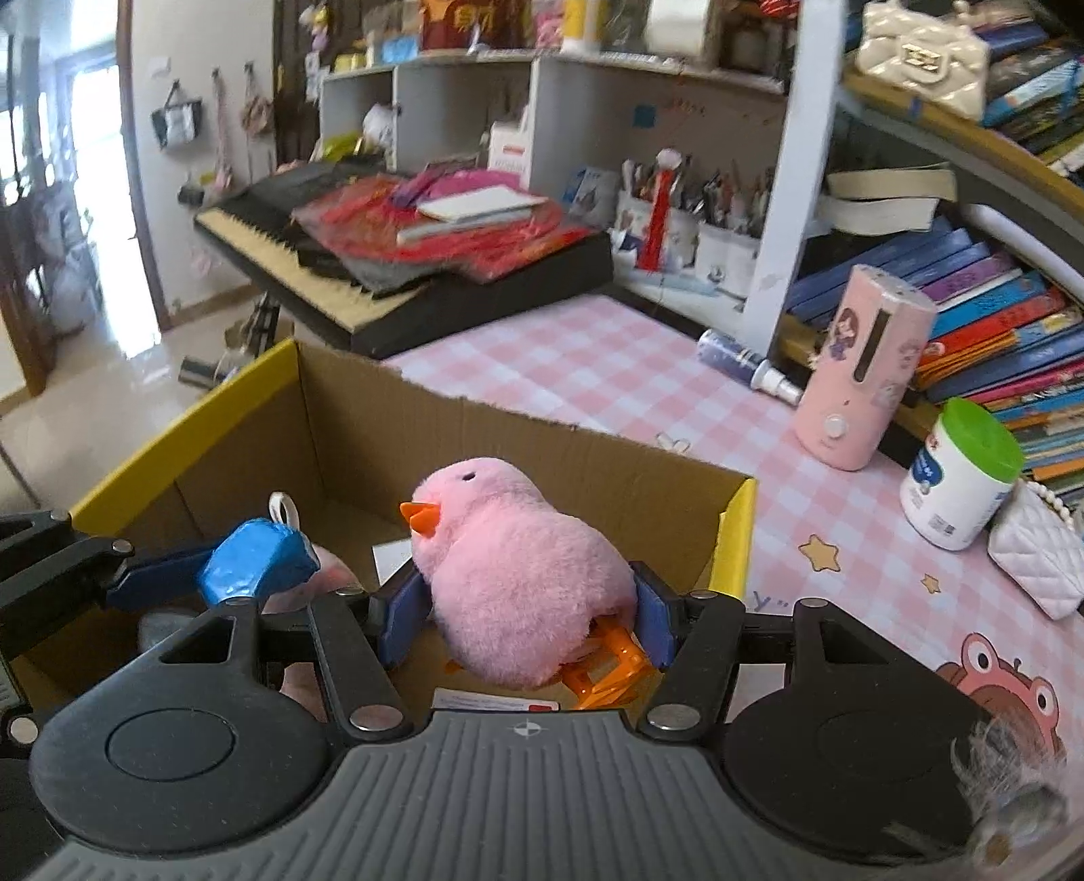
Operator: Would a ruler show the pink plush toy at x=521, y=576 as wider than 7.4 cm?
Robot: no
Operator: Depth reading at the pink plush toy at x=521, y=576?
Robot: 11.0 cm
